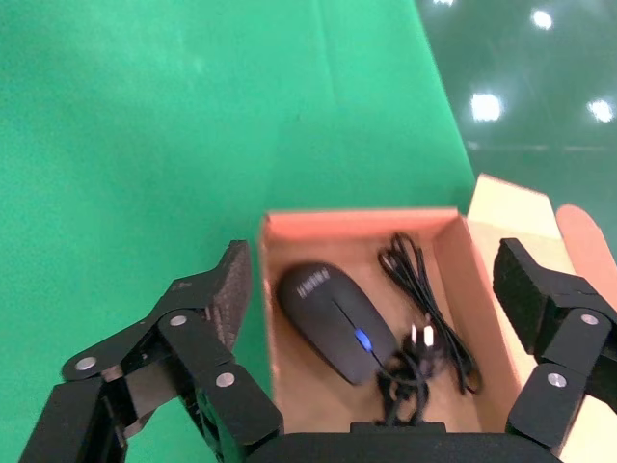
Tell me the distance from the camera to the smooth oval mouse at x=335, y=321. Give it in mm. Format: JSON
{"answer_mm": 317}
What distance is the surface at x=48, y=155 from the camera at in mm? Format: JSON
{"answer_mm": 358}
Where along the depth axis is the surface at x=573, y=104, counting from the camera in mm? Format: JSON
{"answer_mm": 583}
